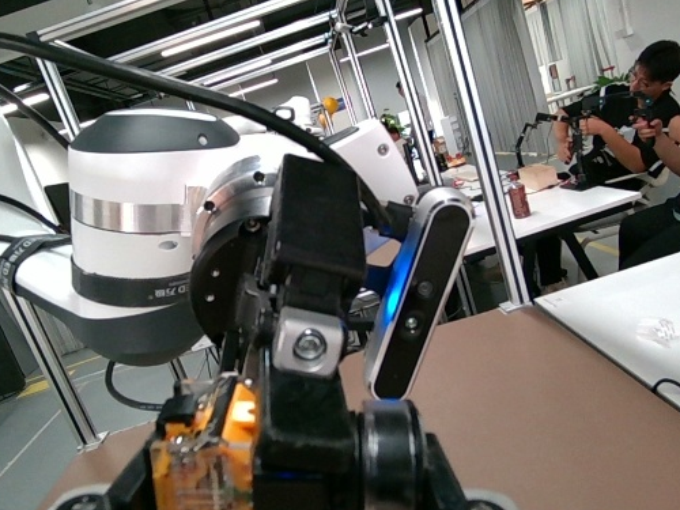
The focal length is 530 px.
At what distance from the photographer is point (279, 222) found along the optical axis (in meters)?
0.154

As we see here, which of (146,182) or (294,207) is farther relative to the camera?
(146,182)

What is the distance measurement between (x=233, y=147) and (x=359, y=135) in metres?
0.074

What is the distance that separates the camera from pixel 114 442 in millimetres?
1287

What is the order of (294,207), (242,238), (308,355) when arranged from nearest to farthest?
(308,355), (294,207), (242,238)

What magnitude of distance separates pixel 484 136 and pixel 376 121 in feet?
3.596

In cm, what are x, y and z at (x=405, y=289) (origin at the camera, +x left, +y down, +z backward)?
(-2.8, 1.4, -22.3)

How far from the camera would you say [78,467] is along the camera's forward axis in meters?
1.220

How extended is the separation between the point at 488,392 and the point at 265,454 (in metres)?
0.957

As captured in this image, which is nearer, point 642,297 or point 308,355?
point 308,355

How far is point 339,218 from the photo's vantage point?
16.6 cm

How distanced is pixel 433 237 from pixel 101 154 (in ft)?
0.578

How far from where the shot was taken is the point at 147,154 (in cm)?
27.1

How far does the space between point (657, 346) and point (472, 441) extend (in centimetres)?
41.0

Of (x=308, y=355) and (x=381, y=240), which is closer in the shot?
(x=308, y=355)

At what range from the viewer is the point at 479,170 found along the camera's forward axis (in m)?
1.300

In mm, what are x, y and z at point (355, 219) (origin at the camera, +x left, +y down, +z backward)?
(-5, -11, -168)

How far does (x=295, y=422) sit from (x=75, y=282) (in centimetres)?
24.2

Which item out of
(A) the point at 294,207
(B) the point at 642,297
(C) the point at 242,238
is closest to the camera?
(A) the point at 294,207

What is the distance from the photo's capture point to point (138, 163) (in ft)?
0.887

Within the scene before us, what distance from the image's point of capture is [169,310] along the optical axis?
30.5cm

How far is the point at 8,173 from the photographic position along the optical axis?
42.4 centimetres

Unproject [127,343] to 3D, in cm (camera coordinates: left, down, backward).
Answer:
(12.7, 5.3, -31.1)
